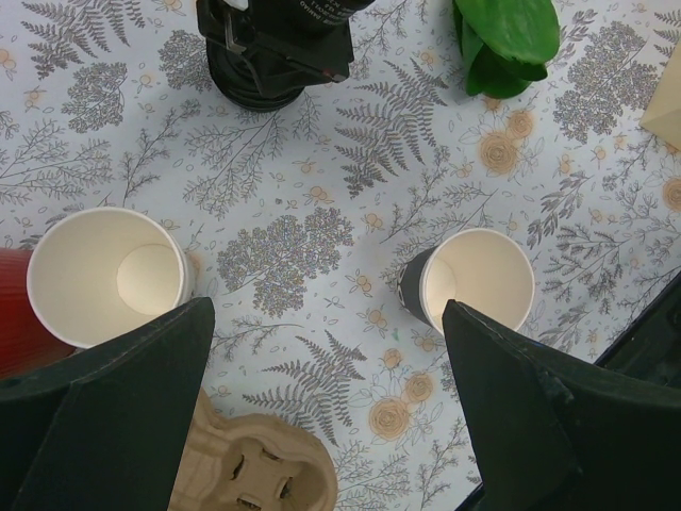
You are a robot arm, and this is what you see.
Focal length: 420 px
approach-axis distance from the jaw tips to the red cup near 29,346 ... 4.7 cm
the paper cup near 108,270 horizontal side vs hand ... left
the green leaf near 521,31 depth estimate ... 36.7 cm
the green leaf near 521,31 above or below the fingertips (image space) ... above
